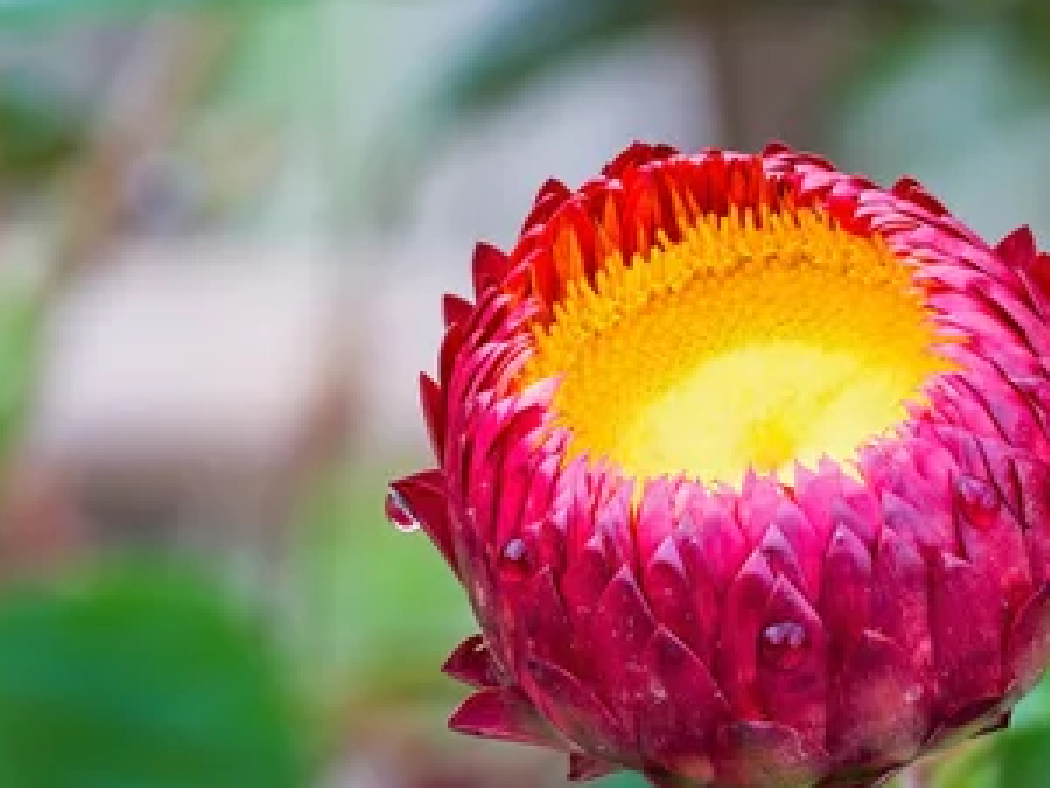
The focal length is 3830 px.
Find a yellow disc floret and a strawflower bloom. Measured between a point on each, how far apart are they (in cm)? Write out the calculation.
Yellow disc floret: at (740, 348), depth ≈ 17.2 cm
Strawflower bloom: at (768, 478), depth ≈ 15.8 cm
Gap across the image ≈ 0.5 cm
Depth gap = 17.2 - 15.8 = 1.4 cm
Total distance = √(gap across the image² + depth gap²) = √(0.5² + 1.4²) = 1.5 cm
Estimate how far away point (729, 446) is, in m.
0.164
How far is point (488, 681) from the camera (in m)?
0.165
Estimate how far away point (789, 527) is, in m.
0.156
